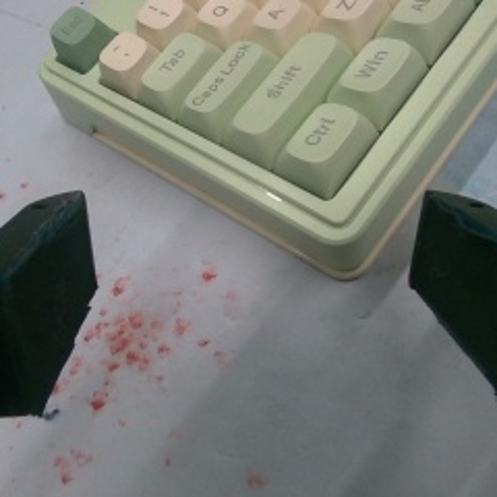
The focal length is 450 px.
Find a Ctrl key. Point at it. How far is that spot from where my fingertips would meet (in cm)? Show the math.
Where the fingertips would meet: pixel (250, 229), depth ~ 10.8 cm
Ctrl key: pixel (328, 145), depth ~ 10.9 cm
Forward = object depth - fingertip depth = 10.9 - 10.8 = 0.1 cm
Right of the fingertips ~ 1.9 cm
Down from the fingertips ~ -2.0 cm
Total distance = sqrt(forward**2 + right**2 + down**2) = sqrt(0.1**2 + 1.9**2 + (-2.0)**2) = 2.8 cm
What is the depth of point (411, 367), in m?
0.109
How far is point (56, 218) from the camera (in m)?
0.090
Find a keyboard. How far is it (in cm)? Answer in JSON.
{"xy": [295, 106], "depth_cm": 11.8}
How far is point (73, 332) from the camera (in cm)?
9.2
